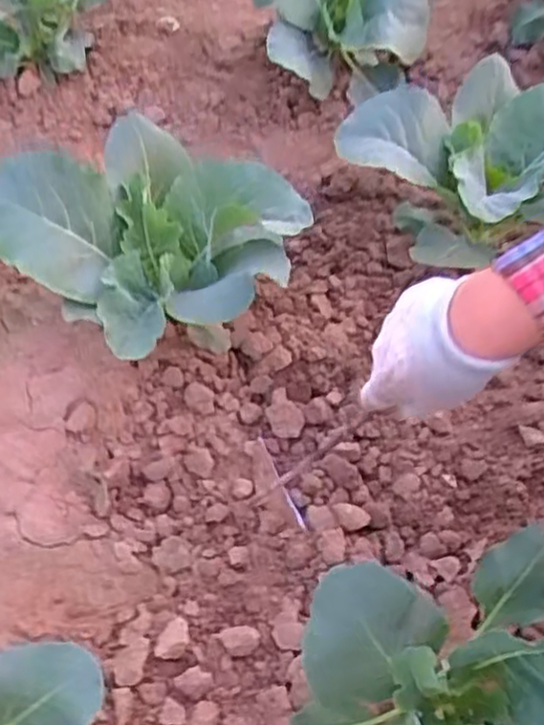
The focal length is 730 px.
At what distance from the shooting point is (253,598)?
2.201 feet

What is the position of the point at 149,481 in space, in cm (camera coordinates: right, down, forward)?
(-12.7, 12.4, 74.7)

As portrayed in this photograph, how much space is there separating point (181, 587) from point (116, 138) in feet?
1.519

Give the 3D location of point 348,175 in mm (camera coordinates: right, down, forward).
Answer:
(103, -253, 1032)

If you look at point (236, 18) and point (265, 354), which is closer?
point (265, 354)

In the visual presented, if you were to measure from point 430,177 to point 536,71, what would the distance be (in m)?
0.467

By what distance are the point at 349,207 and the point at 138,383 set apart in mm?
396

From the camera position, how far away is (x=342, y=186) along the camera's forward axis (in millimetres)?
1028

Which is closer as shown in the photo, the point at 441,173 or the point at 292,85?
the point at 441,173

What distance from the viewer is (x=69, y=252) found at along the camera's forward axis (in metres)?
0.745

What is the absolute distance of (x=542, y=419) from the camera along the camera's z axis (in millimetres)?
777

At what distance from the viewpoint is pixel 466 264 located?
0.838 metres

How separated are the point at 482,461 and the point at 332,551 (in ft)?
0.639

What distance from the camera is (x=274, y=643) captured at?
641mm

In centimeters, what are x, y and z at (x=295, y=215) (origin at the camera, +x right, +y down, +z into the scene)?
(2.4, -15.1, 77.9)

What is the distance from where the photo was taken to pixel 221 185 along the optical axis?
31.93 inches

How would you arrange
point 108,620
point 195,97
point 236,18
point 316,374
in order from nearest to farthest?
point 108,620, point 316,374, point 195,97, point 236,18

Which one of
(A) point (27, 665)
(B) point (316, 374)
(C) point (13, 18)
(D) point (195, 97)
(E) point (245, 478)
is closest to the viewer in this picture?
(A) point (27, 665)

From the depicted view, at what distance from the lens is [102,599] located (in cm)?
67.7

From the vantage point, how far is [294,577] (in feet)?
2.227

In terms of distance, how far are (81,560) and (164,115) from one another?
0.687 metres

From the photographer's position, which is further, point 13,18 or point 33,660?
point 13,18

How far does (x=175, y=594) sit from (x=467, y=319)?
390mm
